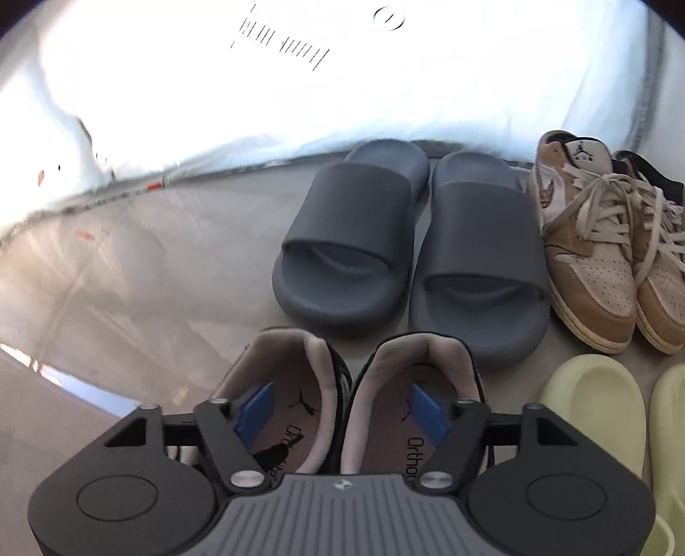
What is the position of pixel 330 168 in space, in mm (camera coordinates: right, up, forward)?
(-10, 129, 272)

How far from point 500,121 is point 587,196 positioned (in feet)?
0.551

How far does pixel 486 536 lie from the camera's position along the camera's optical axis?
0.126 ft

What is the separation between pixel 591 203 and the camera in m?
0.203

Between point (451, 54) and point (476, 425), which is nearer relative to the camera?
point (476, 425)

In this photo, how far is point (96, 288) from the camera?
35.4 centimetres

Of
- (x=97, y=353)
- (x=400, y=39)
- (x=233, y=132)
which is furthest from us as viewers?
(x=233, y=132)

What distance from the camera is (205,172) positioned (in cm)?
44.2

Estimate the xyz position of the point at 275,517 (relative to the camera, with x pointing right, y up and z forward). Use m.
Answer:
(-0.011, -0.034, 0.044)

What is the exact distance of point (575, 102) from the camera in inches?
9.60

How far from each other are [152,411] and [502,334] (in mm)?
214

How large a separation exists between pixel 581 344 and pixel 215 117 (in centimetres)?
50.1

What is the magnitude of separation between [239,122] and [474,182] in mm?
317

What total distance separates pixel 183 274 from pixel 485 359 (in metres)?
0.314

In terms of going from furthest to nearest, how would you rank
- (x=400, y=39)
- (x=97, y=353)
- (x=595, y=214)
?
(x=97, y=353)
(x=400, y=39)
(x=595, y=214)

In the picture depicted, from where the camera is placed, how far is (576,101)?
24.1 centimetres

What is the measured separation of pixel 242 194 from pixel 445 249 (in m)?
0.287

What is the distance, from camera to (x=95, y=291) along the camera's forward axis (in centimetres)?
35.1

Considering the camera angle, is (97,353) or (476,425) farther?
(97,353)

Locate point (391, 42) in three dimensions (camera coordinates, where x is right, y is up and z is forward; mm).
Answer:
(51, 277, 242)

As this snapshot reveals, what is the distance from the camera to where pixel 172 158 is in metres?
0.432

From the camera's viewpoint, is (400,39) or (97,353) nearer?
(400,39)

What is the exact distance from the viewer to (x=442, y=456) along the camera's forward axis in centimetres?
6.3
